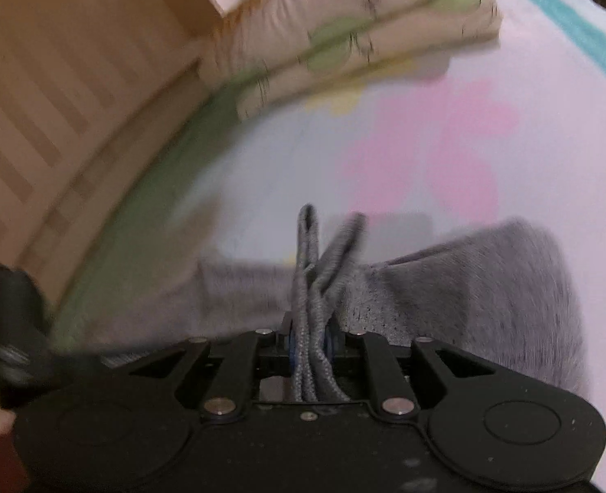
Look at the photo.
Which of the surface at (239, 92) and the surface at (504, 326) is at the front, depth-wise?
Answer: the surface at (504, 326)
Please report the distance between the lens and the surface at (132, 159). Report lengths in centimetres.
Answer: 75.7cm
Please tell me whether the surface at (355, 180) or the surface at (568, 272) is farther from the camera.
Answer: the surface at (355, 180)
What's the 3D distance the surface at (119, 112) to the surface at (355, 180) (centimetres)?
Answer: 78.9cm
